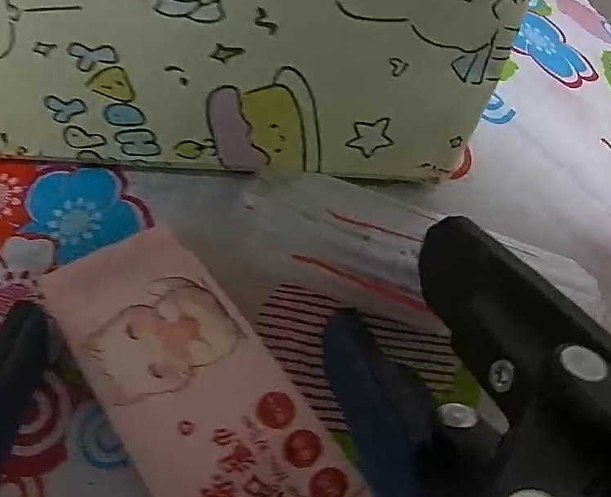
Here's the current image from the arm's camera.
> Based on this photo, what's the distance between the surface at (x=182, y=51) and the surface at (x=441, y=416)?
3.8 in.
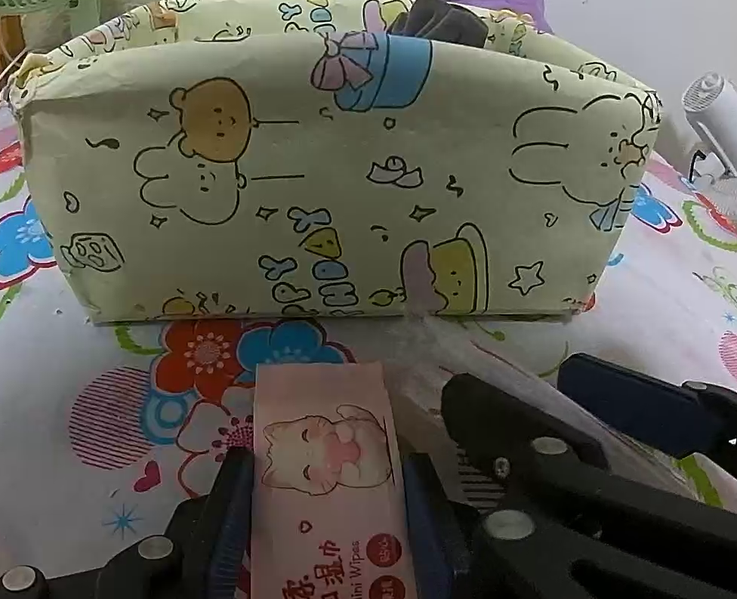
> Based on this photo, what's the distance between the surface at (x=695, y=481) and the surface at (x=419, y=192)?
5.5 in.
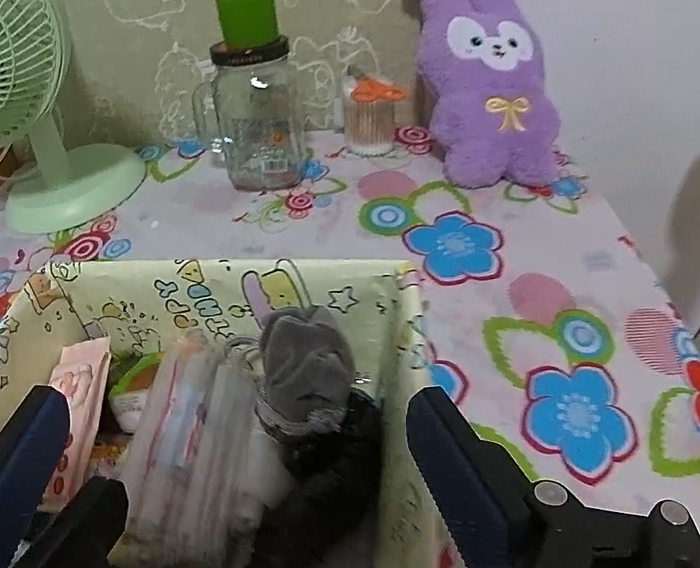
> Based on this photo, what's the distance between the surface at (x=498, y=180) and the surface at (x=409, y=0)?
8.6 in.
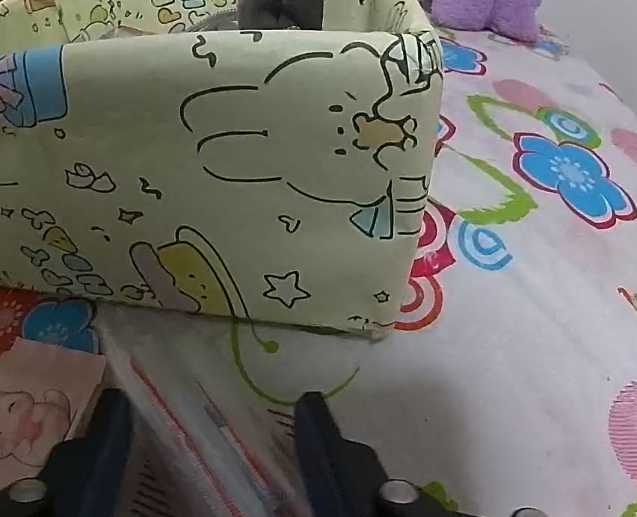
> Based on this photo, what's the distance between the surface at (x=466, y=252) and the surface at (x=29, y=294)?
7.0 in.
